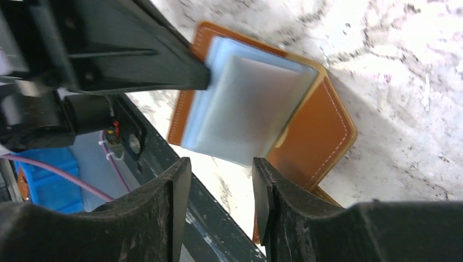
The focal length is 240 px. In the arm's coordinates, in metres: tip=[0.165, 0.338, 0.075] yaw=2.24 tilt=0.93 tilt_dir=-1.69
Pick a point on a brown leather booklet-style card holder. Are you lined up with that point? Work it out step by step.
Brown leather booklet-style card holder: pixel (319, 135)
Spot straight below the gripper: (258, 146)
Offset right in the picture ~ 0.043 m
Offset up in the picture ~ 0.018 m
Picture right, in the arm's axes = (cos(yaw), sin(yaw)) = (cos(2.24), sin(2.24)) = (-0.620, 0.784)
Picture up, in the arm's axes = (-sin(yaw), cos(yaw)) = (-0.784, -0.620)
Move = offset right * picture right + offset up * picture up = 0.043 * (-0.620, 0.784) + 0.018 * (-0.784, -0.620) = (-0.041, 0.023) m
Goal = tip + move = (0.165, 0.338) + (-0.041, 0.023) = (0.124, 0.361) m
Length of the move = sqrt((-0.041)**2 + 0.023**2) = 0.047 m
Lined up (within 0.02 m)? 0.047 >= 0.02, so no
